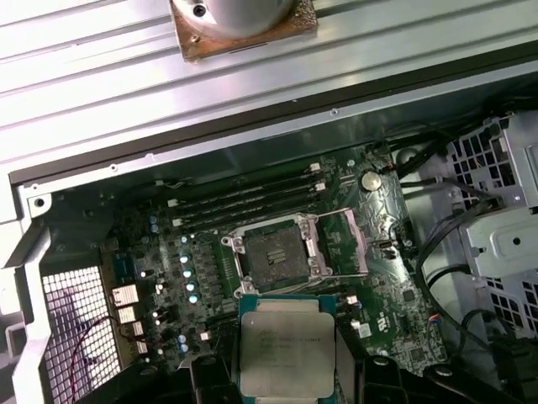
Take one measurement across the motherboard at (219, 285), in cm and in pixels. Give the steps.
Actual span ≈ 29.4 cm
Edge pixels: (115, 302), (411, 256)
Span in pixels = √((411 − 115)² + (302 − 256)²) = 300 px
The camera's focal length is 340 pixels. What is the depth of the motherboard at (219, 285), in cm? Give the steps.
Distance from the camera = focal length × actual span / span in pixels = 340 × 29.4 / 300 = 33.3 cm
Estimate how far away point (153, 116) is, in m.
0.375
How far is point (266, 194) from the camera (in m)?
0.345
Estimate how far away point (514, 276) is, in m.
0.299
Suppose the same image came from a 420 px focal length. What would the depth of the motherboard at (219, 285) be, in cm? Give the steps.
Distance from the camera = focal length × actual span / span in pixels = 420 × 29.4 / 300 = 41.2 cm
